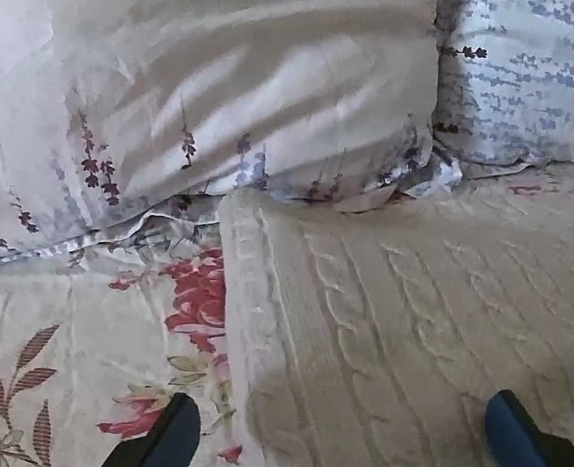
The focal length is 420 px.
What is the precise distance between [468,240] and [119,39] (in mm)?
211

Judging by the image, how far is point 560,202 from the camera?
225 mm

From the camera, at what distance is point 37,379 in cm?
19.6

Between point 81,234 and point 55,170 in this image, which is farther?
point 81,234

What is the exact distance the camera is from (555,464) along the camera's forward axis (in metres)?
0.065

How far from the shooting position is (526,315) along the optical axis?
0.141m

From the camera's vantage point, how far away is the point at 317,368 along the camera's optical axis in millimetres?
129

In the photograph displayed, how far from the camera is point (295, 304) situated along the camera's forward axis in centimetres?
15.1

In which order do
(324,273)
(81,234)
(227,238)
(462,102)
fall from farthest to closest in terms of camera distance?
(462,102) > (81,234) > (227,238) > (324,273)

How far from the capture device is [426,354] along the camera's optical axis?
13.0 cm

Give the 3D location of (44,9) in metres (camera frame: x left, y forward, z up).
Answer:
(0.138, 0.180, 0.128)

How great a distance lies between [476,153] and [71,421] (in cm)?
34.6

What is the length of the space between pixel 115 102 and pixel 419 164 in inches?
8.36

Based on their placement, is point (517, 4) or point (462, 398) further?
point (517, 4)

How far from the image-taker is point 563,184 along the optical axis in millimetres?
318

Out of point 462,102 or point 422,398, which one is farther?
point 462,102

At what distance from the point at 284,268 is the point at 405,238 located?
5.9 cm

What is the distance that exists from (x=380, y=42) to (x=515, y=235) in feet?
0.516

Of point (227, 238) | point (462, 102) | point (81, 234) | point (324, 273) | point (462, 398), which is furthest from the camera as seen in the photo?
point (462, 102)

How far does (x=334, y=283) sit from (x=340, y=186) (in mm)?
134

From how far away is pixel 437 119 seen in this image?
0.330 meters

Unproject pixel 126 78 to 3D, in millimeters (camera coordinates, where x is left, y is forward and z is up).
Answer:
(92, 213, 89)

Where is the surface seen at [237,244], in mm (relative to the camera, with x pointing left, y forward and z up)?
(23, 194, -5)
